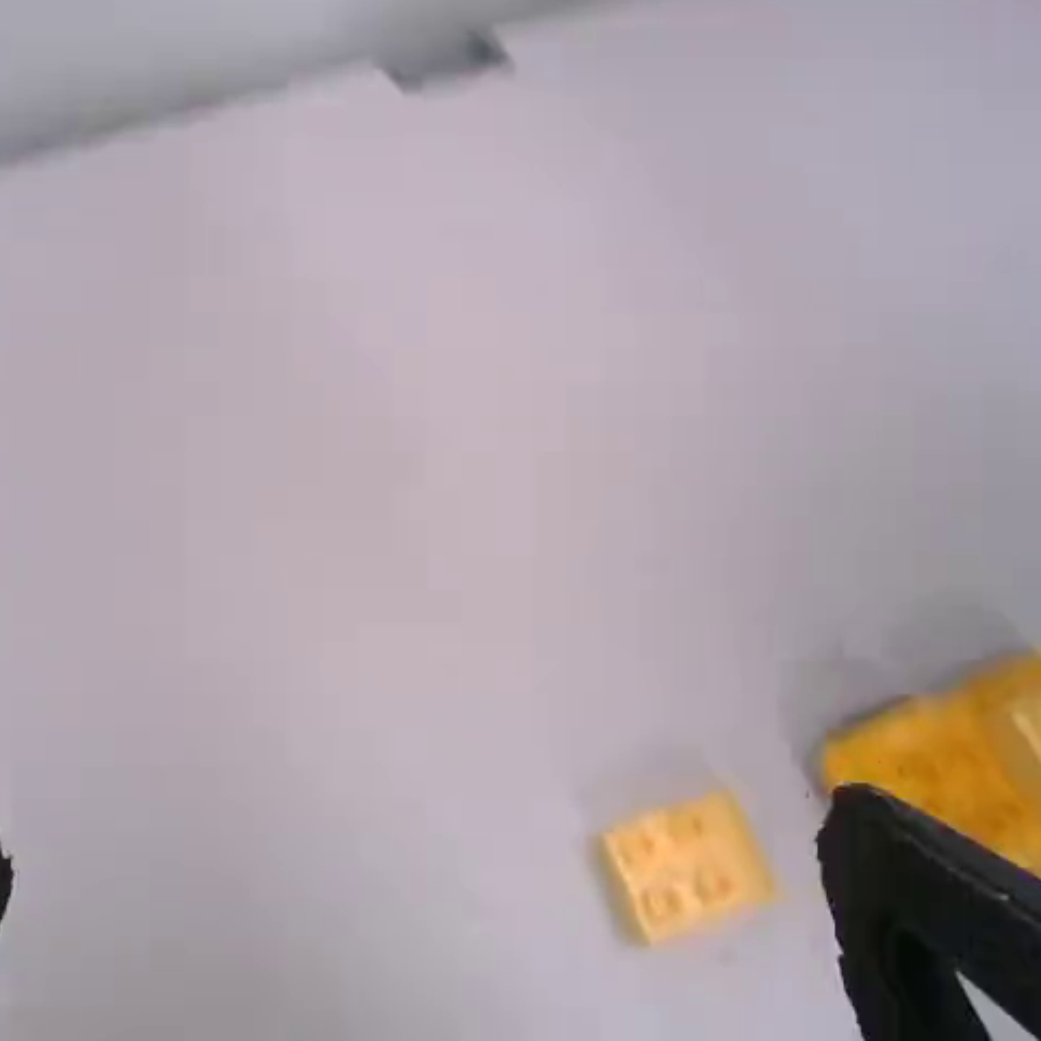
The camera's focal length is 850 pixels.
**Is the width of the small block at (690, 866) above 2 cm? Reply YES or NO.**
YES

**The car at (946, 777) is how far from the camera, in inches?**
Approximately 9.9 in.

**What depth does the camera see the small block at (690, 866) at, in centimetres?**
The small block at (690, 866) sits about 24.2 cm away.

